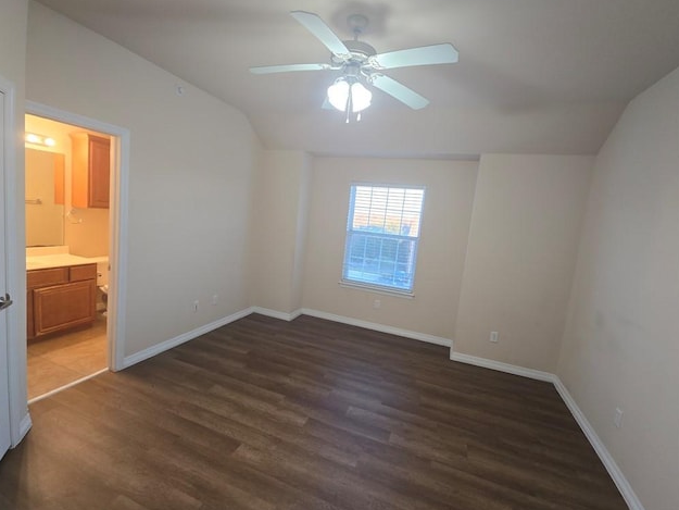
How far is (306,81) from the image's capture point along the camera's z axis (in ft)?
8.76

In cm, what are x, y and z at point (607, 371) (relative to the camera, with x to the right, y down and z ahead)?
(204, 88, 235)

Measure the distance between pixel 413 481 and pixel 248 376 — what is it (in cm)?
166

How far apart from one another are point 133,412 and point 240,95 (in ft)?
9.85

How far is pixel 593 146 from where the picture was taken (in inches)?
116

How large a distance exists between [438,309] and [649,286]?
2242mm

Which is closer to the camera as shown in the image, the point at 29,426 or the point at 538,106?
the point at 29,426

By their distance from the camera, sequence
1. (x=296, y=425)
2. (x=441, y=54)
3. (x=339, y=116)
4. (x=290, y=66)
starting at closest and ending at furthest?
(x=441, y=54) < (x=290, y=66) < (x=296, y=425) < (x=339, y=116)

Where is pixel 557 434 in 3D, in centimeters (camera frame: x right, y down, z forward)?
(174, 142, 246)

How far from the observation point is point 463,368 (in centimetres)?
348

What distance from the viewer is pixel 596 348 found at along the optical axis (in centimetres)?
257

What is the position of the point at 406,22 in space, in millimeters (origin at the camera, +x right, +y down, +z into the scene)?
(390, -1349, 1777)

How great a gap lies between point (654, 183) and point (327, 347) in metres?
3.22

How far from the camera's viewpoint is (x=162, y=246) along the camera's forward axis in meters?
3.00

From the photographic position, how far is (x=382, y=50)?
209cm

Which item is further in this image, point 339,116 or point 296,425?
point 339,116

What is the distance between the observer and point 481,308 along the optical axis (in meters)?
3.55

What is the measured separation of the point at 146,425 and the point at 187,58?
2.81 metres

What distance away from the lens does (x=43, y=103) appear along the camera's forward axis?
200 cm

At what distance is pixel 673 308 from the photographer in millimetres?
1787

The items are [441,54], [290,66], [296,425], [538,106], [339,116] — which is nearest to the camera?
[441,54]

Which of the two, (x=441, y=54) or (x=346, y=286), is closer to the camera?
(x=441, y=54)

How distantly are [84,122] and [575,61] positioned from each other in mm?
3442
